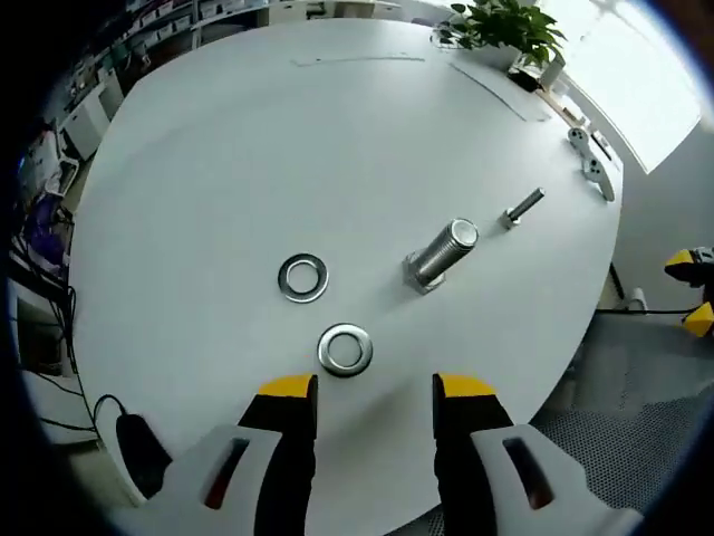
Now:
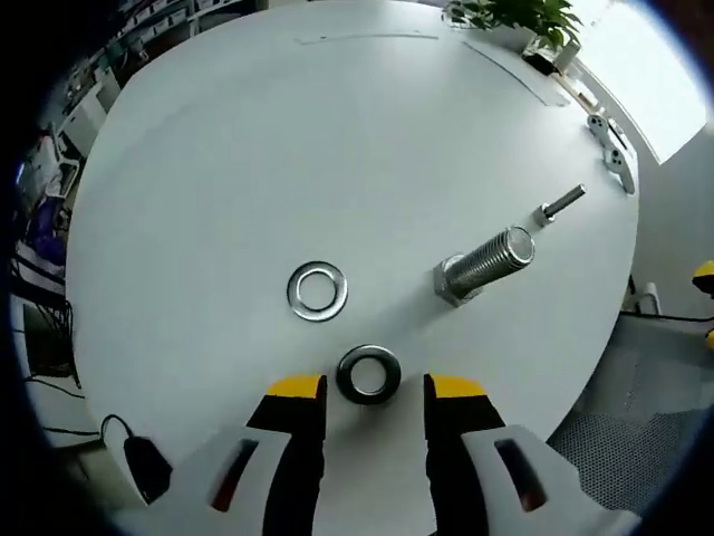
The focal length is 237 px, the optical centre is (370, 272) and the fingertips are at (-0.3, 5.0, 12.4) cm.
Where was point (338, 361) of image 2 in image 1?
[318, 338]
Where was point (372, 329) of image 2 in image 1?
[348, 310]
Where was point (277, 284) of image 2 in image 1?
[270, 272]
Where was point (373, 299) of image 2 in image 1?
[351, 285]
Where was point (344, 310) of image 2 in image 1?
[325, 294]
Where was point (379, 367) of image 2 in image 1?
[354, 343]
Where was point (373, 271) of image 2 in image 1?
[352, 262]
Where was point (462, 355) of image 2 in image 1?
[430, 338]
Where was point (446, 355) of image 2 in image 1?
[416, 338]
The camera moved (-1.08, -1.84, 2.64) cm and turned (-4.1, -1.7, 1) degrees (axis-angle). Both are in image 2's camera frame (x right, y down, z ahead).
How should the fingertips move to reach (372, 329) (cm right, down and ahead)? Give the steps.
In image 1: (348, 310)
Lens distortion: small
Without the rotation = (348, 310) rotated by (4.1, 1.7, -1) degrees = (356, 293)
Parallax in y = 293 - 329 = -36 px
Pixels from centre = 293 - 272 = 21 px
Depth = (focal length · move down - pixels from centre · move ahead) / parallax = (237 · (-1.84) - 21 · 2.64) / (-36) = (-436.08 - 55.44) / (-36) = -491.52 / (-36) = 13.7 cm
Right of the camera = (x - centre x) · depth / focal length = (372 - 370) · 13.7 / 237 = 0.1 cm
Down from the camera = (y - centre y) · depth / focal length = (329 - 272) · 13.7 / 237 = 3.3 cm
Offset = (right, down, depth) - fingertips = (0.1, 3.3, 13.7) - (-0.3, 5.0, 12.4) = (0.4, -1.7, 1.3) cm
Between the fingers? maybe
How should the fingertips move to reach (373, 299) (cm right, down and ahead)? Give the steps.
In image 1: (351, 285)
Lens distortion: small
Without the rotation = (351, 285) rotated by (4.1, 1.7, -1) degrees = (358, 268)
Parallax in y = 268 - 299 = -31 px
Pixels from centre = 268 - 272 = -4 px
Depth = (focal length · move down - pixels from centre · move ahead) / parallax = (237 · (-1.84) - (-4) · 2.64) / (-31) = (-436.08 - (-10.56)) / (-31) = -425.52 / (-31) = 13.7 cm
Right of the camera = (x - centre x) · depth / focal length = (373 - 370) · 13.7 / 237 = 0.2 cm
Down from the camera = (y - centre y) · depth / focal length = (299 - 272) · 13.7 / 237 = 1.6 cm
Offset = (right, down, depth) - fingertips = (0.2, 1.6, 13.7) - (-0.3, 5.0, 12.4) = (0.5, -3.4, 1.3) cm
Between the fingers? no
